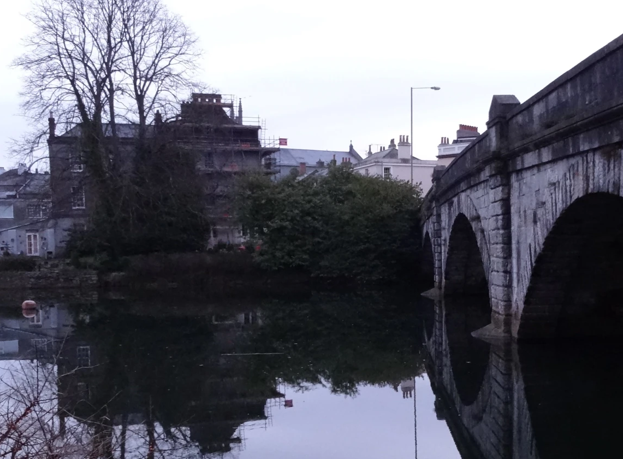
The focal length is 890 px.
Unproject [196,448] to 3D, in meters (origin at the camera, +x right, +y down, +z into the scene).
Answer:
(-1.10, 2.11, 8.62)

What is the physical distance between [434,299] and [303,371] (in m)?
12.1

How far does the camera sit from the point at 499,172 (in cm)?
1341

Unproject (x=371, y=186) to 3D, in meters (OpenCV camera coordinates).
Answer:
(2.14, -1.51, 31.74)

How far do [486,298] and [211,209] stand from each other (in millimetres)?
14879

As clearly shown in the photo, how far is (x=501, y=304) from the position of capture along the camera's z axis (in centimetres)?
1399

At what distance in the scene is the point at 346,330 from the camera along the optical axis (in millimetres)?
18525

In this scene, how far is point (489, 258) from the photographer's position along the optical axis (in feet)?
48.9

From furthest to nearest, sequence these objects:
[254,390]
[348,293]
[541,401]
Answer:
[348,293] > [254,390] > [541,401]

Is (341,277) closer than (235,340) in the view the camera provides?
No

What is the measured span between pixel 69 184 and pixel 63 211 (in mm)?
1054

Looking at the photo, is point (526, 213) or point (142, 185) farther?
point (142, 185)

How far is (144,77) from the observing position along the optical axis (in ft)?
107

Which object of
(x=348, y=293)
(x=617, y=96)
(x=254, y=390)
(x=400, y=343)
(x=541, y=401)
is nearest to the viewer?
(x=617, y=96)

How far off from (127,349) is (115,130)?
58.6ft

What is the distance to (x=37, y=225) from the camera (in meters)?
42.8

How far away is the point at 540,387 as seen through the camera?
1038cm

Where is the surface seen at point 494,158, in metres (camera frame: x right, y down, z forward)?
(2.79, -1.09, 13.36)

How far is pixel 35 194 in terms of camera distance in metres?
32.7

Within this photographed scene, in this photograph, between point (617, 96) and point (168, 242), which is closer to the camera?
point (617, 96)

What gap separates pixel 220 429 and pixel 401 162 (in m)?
49.2

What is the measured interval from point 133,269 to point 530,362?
23.0 metres

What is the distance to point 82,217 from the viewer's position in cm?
3771
